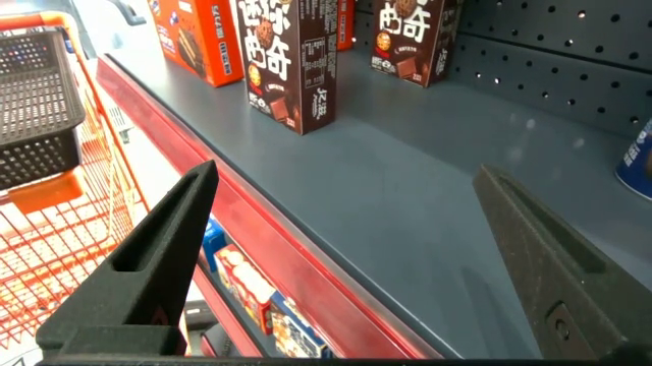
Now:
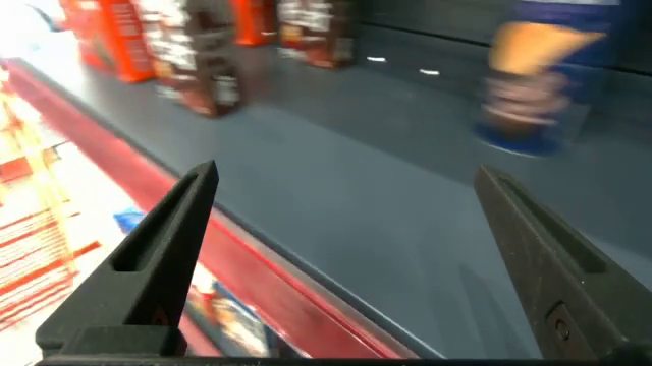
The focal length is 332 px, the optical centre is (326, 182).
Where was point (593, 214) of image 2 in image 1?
out of view
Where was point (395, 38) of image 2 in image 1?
[500, 53]
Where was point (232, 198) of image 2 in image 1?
[326, 229]
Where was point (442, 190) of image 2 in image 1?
hidden
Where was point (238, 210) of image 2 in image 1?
[334, 244]
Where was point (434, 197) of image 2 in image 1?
hidden
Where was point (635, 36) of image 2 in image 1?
out of view
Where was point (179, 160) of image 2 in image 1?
[266, 176]
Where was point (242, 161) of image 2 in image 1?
[334, 184]
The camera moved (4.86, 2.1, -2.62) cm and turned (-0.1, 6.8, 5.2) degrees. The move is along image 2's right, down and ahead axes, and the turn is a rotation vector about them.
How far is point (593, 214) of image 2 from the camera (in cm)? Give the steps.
In image 1: out of view, so can't triangulate
Depth by eye ≈ 26.7 cm
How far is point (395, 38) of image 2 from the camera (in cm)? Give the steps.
In image 1: (500, 53)
Lens distortion: small
Corrected for the turn = (500, 53) rotated by (0.1, -6.8, -5.2) degrees = (441, 46)
Parallax in x = 441 - 395 = 46 px
Pixels from centre = 441 - 326 = 115 px
Depth = (focal length · move right - pixels from centre · move ahead) / parallax = (332 · 4.86 - 115 · (-2.62)) / 46 = (1613.52 - (-301.3)) / 46 = 1914.82 / 46 = 41.6 cm
